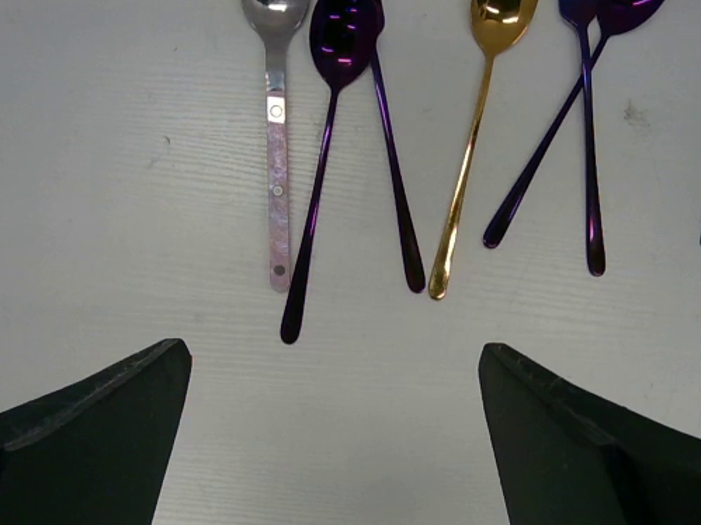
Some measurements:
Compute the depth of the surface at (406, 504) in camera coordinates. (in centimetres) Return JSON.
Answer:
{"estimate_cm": 32.6}
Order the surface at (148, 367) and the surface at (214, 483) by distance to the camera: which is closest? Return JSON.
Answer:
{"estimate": "surface at (148, 367)"}
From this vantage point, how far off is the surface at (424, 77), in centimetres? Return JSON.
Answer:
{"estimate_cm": 33.6}
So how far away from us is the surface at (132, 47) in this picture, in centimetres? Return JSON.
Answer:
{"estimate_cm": 32.5}
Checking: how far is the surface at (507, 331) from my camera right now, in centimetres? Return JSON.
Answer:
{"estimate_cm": 33.5}
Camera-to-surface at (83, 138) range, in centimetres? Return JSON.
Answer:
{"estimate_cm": 32.1}
